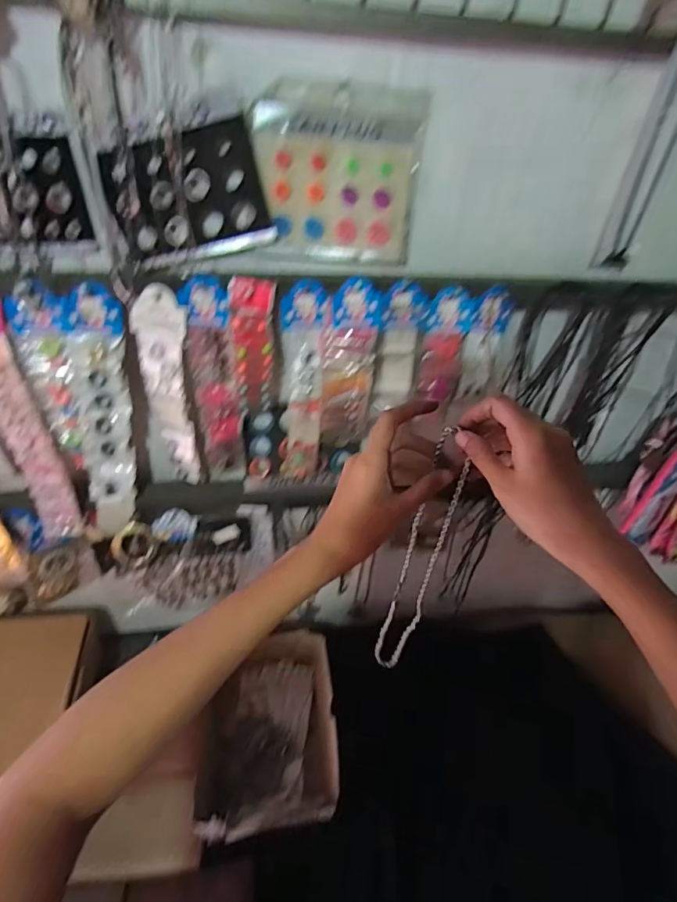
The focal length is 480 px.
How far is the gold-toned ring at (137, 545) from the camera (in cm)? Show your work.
Opposite edges: (134, 521), (134, 569)
Real size ≈ 5.9 cm
Size in the image = 569 - 521 = 48 px
Depth = focal length × real size / size in the image = 480 × 5.9 / 48 = 59.0 cm
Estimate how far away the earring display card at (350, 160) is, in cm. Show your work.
Opposite edges: (339, 80), (339, 262)
Real size ≈ 16.5 cm
Size in the image = 262 - 80 = 182 px
Depth = focal length × real size / size in the image = 480 × 16.5 / 182 = 43.5 cm
